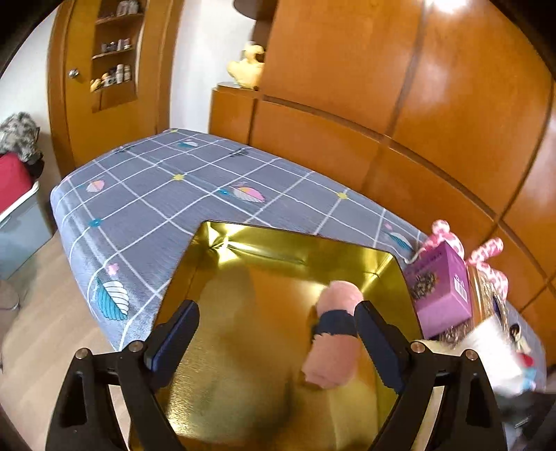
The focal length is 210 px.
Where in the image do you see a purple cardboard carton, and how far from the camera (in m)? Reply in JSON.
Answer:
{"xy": [443, 291], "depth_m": 0.188}

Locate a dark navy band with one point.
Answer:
(336,322)

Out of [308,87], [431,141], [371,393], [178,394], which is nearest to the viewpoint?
[178,394]

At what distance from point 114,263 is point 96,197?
0.709 feet

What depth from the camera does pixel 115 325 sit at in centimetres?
18.8

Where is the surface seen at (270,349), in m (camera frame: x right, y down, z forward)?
(-0.006, 0.115, 0.210)

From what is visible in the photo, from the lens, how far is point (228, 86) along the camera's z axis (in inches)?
24.41

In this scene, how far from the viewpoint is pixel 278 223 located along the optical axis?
14.36 inches

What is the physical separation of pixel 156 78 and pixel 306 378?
1965 millimetres

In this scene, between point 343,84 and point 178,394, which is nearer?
point 178,394

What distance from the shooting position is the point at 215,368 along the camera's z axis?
184 mm

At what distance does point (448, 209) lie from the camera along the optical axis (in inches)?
16.27

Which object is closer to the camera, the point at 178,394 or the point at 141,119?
the point at 178,394

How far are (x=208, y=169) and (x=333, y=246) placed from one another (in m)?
0.345

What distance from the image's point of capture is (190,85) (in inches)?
46.87

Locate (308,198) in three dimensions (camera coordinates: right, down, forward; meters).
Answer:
(0.069, -0.093, 0.443)

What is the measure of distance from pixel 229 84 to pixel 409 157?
2.294 ft

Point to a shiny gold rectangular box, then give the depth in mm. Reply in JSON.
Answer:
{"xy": [222, 264], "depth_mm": 283}

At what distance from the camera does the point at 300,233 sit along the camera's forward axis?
278 mm

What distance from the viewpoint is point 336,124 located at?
18.65 inches
